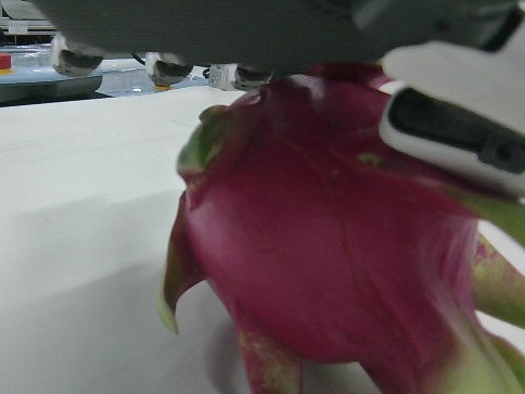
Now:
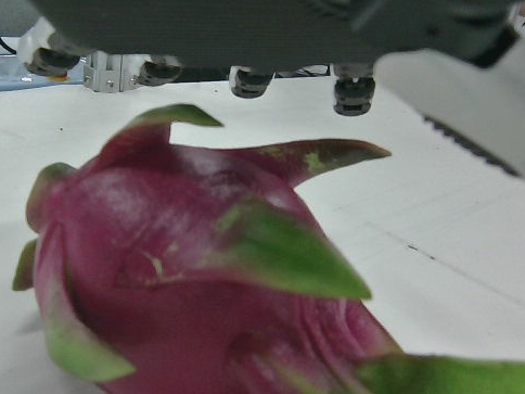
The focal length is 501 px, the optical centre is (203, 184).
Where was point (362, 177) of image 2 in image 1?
hidden
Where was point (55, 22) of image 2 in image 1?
on the gripper
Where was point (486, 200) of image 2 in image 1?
out of view
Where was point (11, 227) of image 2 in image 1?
hidden
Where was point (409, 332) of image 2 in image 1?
out of view
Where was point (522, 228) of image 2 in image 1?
out of view
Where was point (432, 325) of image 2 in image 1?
out of view
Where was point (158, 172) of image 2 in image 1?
hidden
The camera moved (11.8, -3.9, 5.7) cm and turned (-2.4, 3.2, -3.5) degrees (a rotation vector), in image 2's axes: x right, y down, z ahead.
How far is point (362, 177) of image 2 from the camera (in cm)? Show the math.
Same point in image 1: hidden, so can't triangulate
Depth by eye ~ 45.6 cm
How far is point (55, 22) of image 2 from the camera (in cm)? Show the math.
Same point in image 1: it moves with the camera, so can't triangulate
Depth by eye ~ 9.1 cm
